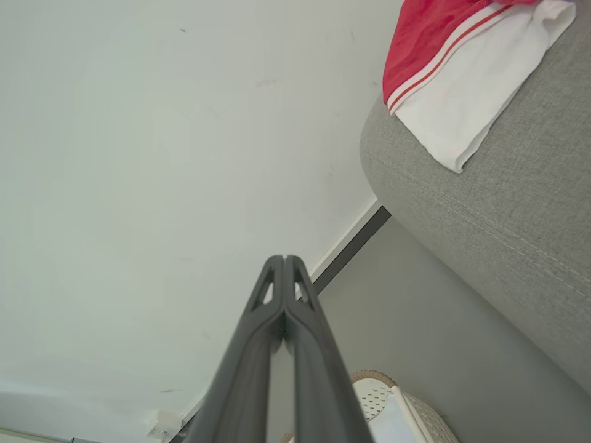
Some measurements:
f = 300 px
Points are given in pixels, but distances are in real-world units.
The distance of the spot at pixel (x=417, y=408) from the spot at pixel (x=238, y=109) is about 577 mm.
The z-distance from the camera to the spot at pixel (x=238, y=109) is 596 mm.
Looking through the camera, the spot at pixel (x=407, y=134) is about 310 mm away.
